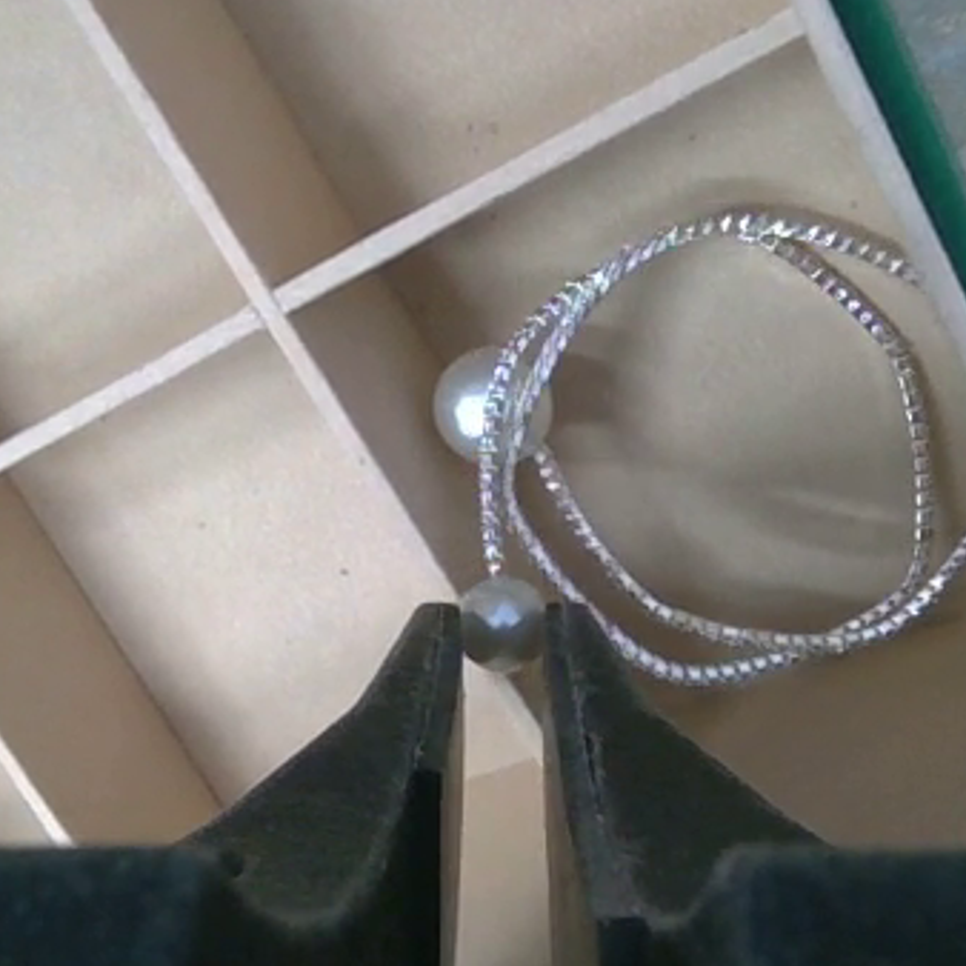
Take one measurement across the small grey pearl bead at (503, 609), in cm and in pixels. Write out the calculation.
Real size ≈ 1.1 cm
Edges: (503, 575), (503, 673)
Size in the image = 673 − 575 = 98 px
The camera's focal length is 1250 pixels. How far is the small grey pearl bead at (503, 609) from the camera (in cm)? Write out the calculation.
Distance = focal length × real size / size in the image = 1250 × 1.1 / 98 = 14.0 cm
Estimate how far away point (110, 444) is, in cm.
19.6
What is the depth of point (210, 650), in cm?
20.7
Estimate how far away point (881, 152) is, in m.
0.096
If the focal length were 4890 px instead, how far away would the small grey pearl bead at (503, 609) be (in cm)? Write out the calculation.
Distance = focal length × real size / size in the image = 4890 × 1.1 / 98 = 54.9 cm
